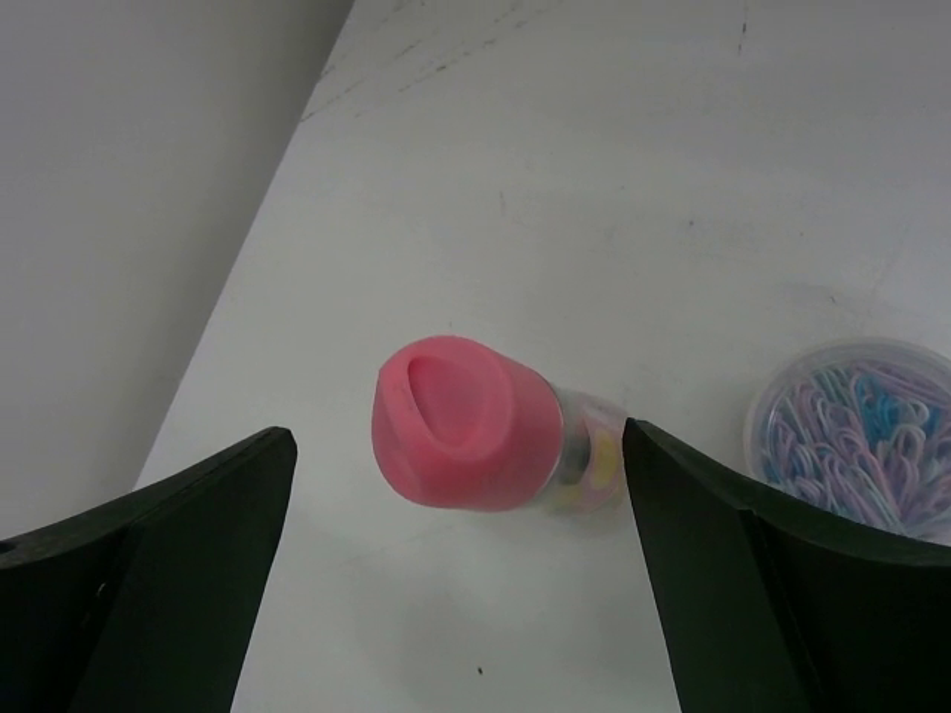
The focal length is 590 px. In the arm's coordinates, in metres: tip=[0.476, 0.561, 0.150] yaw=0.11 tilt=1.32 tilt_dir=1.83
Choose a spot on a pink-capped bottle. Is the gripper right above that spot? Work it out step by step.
Pink-capped bottle: at (473, 431)
Spot straight below the gripper: (457, 436)
Offset right in the image ≈ 0.012 m
Offset up in the image ≈ -0.003 m
Image right, in the arm's axes = (cos(yaw), sin(yaw)) = (cos(0.11), sin(0.11)) = (0.994, 0.110)
Image up, in the arm's axes = (-sin(yaw), cos(yaw)) = (-0.110, 0.994)
Move = offset right × image right + offset up × image up = 0.012 × (0.994, 0.110) + (-0.003) × (-0.110, 0.994) = (0.012, -0.002) m
Target = tip + move = (0.476, 0.561) + (0.012, -0.002) = (0.488, 0.559) m
Distance to move = √(0.012² + (-0.002)²) = 0.012 m
Lined up (within 0.02 m)? 0.012 < 0.02, so yes
